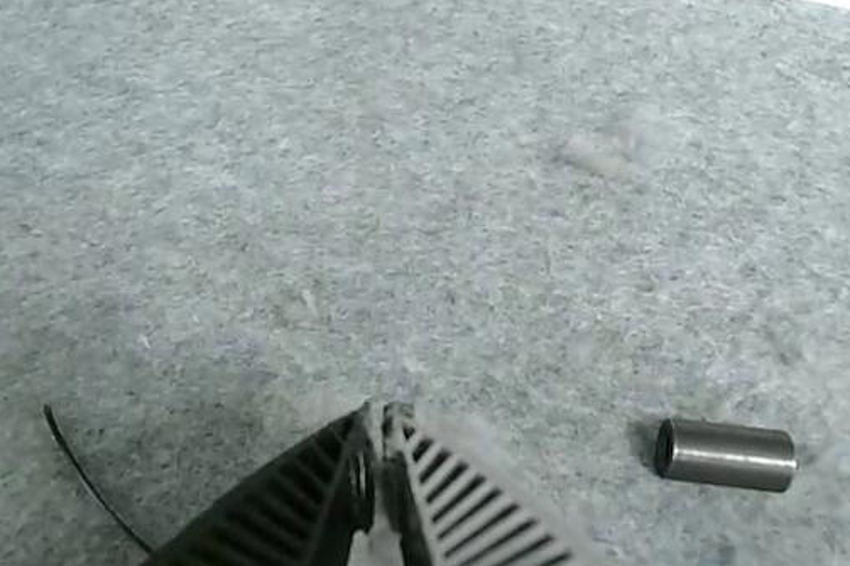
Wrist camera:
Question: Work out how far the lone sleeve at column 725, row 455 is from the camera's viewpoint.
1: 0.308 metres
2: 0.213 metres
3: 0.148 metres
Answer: 2

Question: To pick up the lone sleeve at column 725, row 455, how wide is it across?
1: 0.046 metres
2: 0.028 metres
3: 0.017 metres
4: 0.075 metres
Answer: 3

